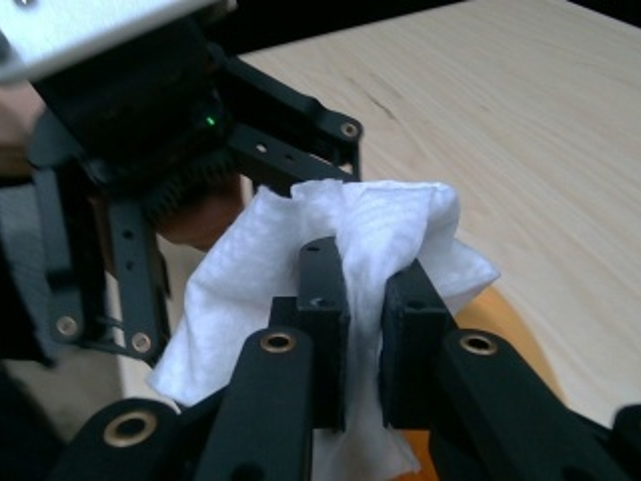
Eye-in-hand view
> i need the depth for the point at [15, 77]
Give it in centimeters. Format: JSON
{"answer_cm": 9.8}
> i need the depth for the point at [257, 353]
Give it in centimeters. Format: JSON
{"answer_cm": 6.5}
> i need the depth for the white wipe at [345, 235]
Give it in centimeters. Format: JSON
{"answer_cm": 9.5}
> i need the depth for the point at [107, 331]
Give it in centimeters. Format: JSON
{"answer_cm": 13.5}
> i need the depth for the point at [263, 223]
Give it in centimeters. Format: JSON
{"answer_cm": 9.8}
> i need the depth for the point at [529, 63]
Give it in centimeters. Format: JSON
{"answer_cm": 45.6}
